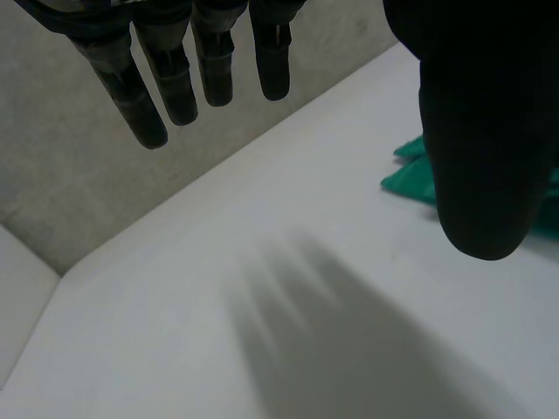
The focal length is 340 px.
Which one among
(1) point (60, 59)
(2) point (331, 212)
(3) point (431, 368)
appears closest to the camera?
(3) point (431, 368)

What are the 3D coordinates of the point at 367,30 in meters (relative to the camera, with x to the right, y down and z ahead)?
(0.182, -0.380, 0.713)

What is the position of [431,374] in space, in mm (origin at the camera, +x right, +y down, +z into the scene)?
(70, 75, 158)

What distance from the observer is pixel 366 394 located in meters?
0.165

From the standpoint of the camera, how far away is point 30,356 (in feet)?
1.374

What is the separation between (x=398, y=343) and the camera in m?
0.177

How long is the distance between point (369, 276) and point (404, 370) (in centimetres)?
6.8

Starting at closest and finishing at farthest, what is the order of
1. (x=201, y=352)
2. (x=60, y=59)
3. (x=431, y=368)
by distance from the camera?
(x=431, y=368) < (x=201, y=352) < (x=60, y=59)

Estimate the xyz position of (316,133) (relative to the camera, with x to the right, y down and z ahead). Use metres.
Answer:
(0.055, -0.120, 0.519)

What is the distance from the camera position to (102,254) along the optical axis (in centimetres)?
61.5

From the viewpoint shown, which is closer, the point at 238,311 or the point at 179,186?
the point at 238,311

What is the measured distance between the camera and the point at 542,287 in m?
0.160

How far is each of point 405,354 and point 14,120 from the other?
0.679m

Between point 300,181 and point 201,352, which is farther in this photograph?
point 300,181

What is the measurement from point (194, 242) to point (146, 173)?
0.300 metres

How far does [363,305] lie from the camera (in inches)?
8.16

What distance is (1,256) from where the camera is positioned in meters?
0.540

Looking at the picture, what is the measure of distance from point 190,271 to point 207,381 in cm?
15.6

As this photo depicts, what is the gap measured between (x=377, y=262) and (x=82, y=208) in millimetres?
601

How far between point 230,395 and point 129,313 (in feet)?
0.670

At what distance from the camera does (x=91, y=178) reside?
2.067ft

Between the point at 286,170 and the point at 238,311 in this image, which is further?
the point at 286,170

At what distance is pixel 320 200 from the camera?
33.7 centimetres
